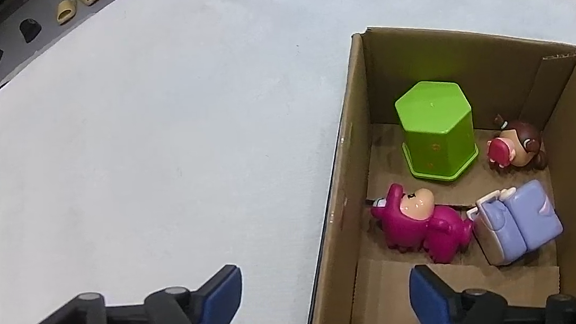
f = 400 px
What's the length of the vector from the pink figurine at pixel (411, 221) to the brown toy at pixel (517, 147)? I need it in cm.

About 9.9 cm.

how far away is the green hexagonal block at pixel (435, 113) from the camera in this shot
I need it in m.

About 0.248 m.

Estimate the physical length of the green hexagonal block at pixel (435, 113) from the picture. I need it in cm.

About 7.1 cm.

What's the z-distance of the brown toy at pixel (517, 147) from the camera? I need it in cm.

About 26.2 cm.

